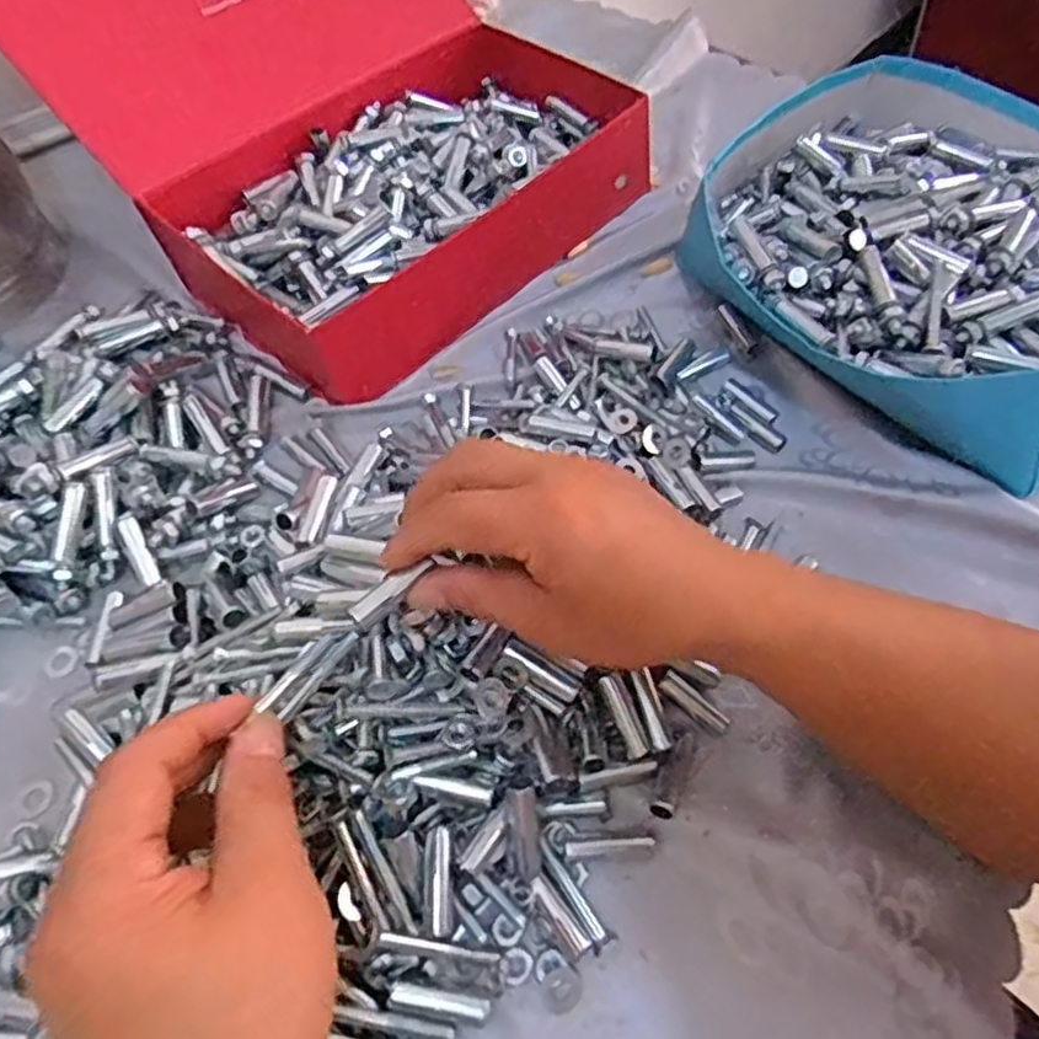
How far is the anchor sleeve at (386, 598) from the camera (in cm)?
32.4
